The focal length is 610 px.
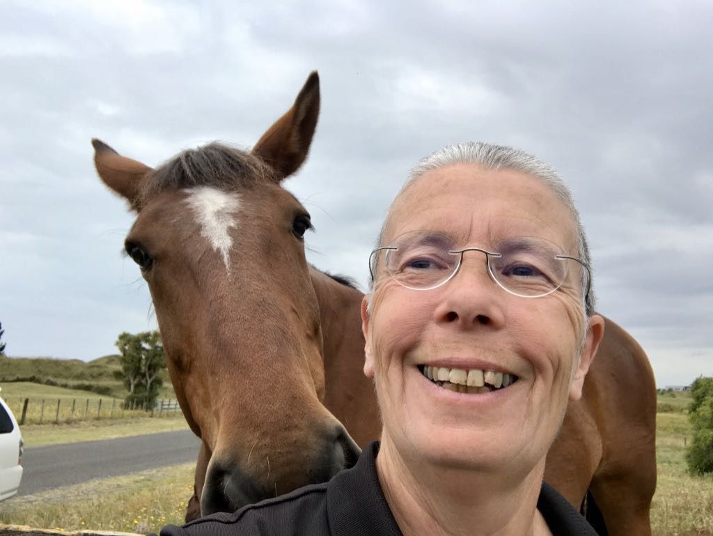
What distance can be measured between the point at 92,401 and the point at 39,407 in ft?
48.4

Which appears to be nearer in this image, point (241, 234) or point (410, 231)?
point (410, 231)

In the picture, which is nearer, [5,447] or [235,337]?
[235,337]

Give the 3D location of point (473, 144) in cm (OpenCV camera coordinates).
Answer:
(36, -38, 189)

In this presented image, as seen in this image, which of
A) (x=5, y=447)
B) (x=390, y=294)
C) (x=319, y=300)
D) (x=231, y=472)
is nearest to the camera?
(x=390, y=294)

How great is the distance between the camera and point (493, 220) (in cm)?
163

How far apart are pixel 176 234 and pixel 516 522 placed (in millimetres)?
2226

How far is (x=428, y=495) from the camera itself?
1557mm

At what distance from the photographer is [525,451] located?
1.48m

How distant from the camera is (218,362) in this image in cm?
271

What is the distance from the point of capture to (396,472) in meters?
1.66

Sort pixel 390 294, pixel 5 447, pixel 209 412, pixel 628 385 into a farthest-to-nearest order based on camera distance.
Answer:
pixel 5 447 → pixel 628 385 → pixel 209 412 → pixel 390 294

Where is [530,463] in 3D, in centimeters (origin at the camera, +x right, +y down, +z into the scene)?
(43, 48, 151)

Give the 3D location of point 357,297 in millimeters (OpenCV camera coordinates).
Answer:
(8, 227, 4645)

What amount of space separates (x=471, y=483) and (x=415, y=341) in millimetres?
361

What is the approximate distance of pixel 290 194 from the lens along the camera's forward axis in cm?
362

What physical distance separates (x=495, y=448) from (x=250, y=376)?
1.37 meters

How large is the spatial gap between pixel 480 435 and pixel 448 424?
8 cm

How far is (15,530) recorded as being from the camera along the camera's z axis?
2486 millimetres

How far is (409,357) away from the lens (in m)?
1.56

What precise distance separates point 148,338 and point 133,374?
4.54m

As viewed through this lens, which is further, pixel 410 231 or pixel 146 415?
pixel 146 415

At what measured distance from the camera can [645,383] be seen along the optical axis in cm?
554
